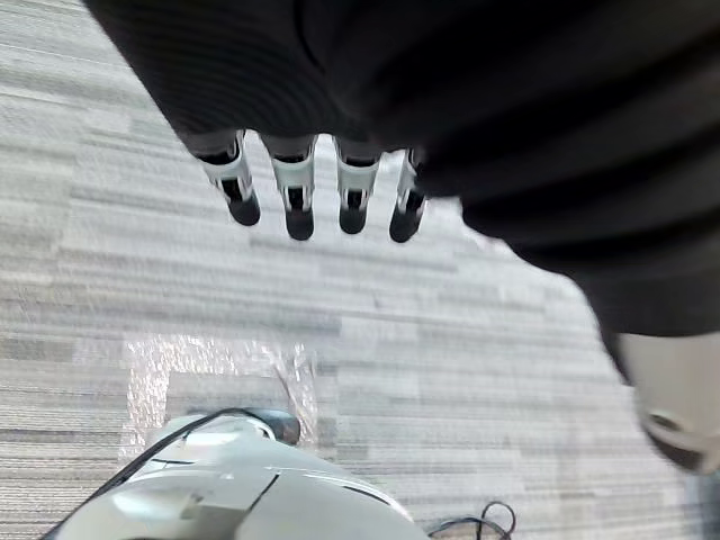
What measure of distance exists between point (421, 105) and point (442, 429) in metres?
0.740

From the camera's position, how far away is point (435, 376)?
716 mm

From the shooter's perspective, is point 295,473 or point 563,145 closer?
point 563,145

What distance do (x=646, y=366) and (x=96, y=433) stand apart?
2.235 ft

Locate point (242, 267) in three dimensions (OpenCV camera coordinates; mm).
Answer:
(-230, -24, 614)

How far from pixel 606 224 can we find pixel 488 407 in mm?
772

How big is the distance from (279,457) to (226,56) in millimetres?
260

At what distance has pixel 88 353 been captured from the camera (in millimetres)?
528

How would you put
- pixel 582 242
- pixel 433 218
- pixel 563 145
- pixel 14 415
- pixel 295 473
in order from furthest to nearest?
pixel 433 218, pixel 14 415, pixel 295 473, pixel 582 242, pixel 563 145

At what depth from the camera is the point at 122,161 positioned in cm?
59.0

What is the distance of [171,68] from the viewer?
6.9 centimetres

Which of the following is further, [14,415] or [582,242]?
[14,415]

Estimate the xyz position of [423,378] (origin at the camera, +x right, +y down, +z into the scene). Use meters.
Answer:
(0.112, 0.203, 0.705)

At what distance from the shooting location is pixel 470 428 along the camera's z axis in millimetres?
723

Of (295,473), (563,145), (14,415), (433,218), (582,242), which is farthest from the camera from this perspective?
(433,218)

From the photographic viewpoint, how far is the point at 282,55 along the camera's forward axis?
0.203 feet

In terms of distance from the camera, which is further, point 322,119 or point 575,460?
point 575,460

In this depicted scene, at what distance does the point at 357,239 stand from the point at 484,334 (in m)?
0.363

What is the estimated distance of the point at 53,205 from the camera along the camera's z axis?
0.546 m

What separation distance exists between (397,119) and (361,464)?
67.9 cm

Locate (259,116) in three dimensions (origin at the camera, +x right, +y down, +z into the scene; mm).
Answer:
(-26, -39, 80)

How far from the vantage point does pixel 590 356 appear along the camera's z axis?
87.3cm

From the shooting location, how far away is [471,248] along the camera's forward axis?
0.802 metres
